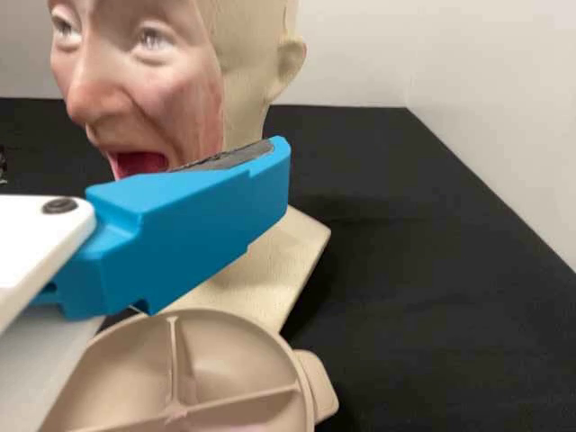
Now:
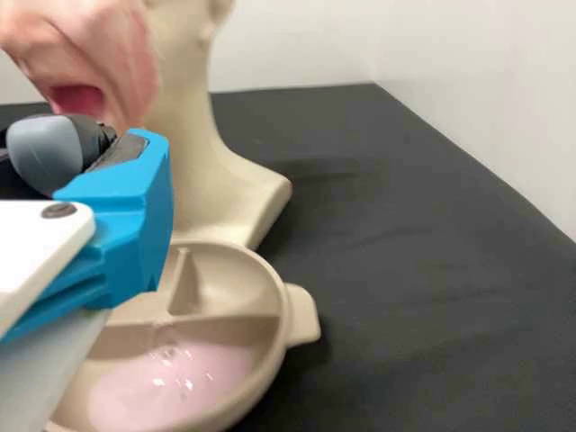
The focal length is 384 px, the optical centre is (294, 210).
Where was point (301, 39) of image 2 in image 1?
[336, 59]
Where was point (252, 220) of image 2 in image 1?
[297, 282]
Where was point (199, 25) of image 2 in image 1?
[266, 85]
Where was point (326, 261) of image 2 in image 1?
[369, 328]
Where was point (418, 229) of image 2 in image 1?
[463, 295]
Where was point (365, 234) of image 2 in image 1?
[409, 297]
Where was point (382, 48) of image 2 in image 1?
[419, 76]
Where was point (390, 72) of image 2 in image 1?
[425, 102]
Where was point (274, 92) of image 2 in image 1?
[304, 111]
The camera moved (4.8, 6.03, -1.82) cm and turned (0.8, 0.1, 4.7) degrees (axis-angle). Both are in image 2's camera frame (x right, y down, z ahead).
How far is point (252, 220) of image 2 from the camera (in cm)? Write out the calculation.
Match in image 1: (297, 282)
Lens distortion: small
Without the rotation = (297, 282) rotated by (-0.8, -0.1, -4.7) degrees = (302, 287)
Shift in y = 287 - 220 = 67 px
Pixels from centre = 287 - 210 = 77 px
Depth = (focal length * move down - pixels from centre * move ahead) / shift = (384 * 6.03 - 77 * (-1.82)) / 67 = (2315.52 - (-140.14)) / 67 = 2455.66 / 67 = 36.7 cm
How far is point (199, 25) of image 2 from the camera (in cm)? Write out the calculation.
Match in image 1: (266, 85)
Lens distortion: small
Without the rotation = (266, 85) rotated by (-0.8, -0.1, -4.7) degrees = (256, 94)
Shift in y = 94 - 25 = 69 px
Pixels from centre = 94 - 210 = -116 px
Depth = (focal length * move down - pixels from centre * move ahead) / shift = (384 * 6.03 - (-116) * (-1.82)) / 69 = (2315.52 - 211.12) / 69 = 2104.4 / 69 = 30.5 cm
